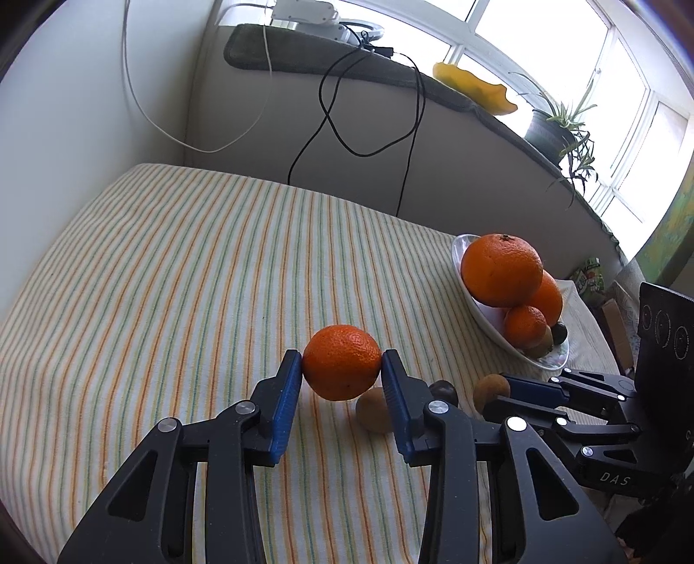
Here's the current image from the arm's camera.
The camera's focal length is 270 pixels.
Operator: At what distance from the camera does the spot at pixel <209, 111> appear? No need to be exact. Reply in plain English.
Robot: In this image, the depth of the spot at pixel <209, 111> is roughly 33 centimeters.
Operator: In this photo, does the spot at pixel <325, 212> lie less than 60 centimeters from the point the shot was taken from?
Robot: Yes
Operator: Estimate how far from the lens the spot at pixel <124, 212> is. No need to be exact. Reply in plain English.
Robot: From the lens, the spot at pixel <124, 212> is about 17 centimeters away.
Operator: Which has the lower depth value, the spot at pixel <283, 338> or the spot at pixel <549, 236>? Reply in plain English.
Robot: Comparing the spot at pixel <283, 338> and the spot at pixel <549, 236>, the smaller distance from the camera belongs to the spot at pixel <283, 338>.
